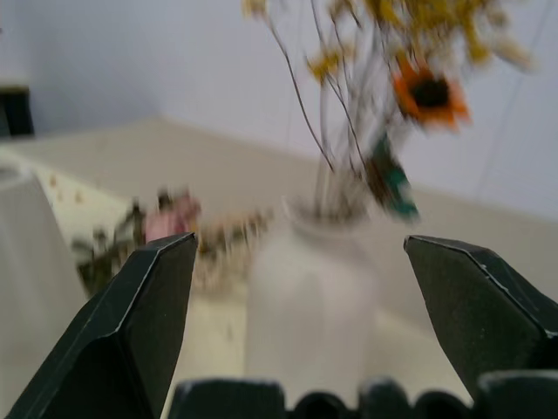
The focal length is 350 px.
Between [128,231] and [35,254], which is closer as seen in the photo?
[35,254]

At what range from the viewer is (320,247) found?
180 millimetres

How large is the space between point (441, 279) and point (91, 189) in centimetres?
54.0

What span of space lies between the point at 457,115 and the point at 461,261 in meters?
0.091

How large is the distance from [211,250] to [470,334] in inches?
12.11

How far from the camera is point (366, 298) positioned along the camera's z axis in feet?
0.618

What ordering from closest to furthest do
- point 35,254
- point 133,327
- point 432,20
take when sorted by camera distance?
1. point 133,327
2. point 432,20
3. point 35,254

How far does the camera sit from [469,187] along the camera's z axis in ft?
2.001

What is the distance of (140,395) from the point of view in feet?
0.209

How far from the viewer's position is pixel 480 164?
589 millimetres

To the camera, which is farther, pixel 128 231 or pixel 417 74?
pixel 128 231

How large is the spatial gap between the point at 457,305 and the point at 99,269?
12.46 inches

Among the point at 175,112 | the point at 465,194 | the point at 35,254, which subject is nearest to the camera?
the point at 35,254

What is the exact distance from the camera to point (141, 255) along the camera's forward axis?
0.244 ft

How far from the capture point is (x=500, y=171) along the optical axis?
58.0 cm

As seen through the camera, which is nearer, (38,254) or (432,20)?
(432,20)

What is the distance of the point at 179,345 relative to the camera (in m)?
0.084

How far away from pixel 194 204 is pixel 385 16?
0.828 ft

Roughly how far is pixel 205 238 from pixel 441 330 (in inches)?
11.89

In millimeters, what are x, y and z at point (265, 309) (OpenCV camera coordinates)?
(-6, 57, 196)

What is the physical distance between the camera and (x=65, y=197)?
488 millimetres

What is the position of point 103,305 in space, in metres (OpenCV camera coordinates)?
(-0.031, 0.018, 0.062)

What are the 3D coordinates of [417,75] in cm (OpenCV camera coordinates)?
(6.1, -5.7, 14.7)
